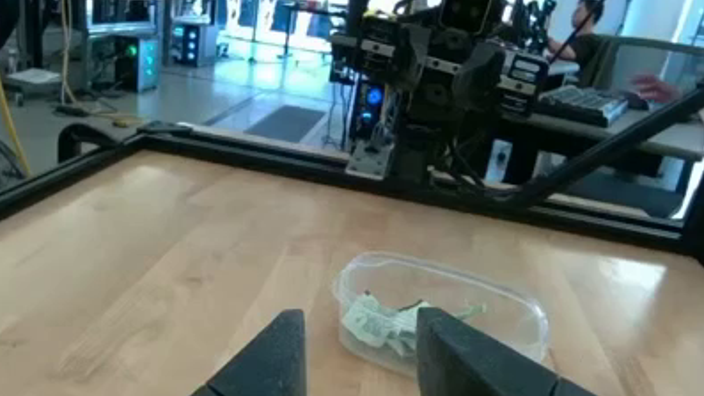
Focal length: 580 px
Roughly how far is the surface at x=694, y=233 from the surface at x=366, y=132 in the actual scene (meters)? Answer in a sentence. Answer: The Euclidean distance from the surface at x=694, y=233 to the surface at x=366, y=132 measures 0.42 meters.
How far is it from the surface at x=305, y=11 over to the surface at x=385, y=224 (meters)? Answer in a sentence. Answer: The 3D distance between the surface at x=305, y=11 and the surface at x=385, y=224 comes to 4.01 meters.
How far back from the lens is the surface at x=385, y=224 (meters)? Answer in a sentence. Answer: Along the camera's viewing axis, the surface at x=385, y=224 is 0.65 meters out.
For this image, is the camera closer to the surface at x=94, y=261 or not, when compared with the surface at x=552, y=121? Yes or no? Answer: yes
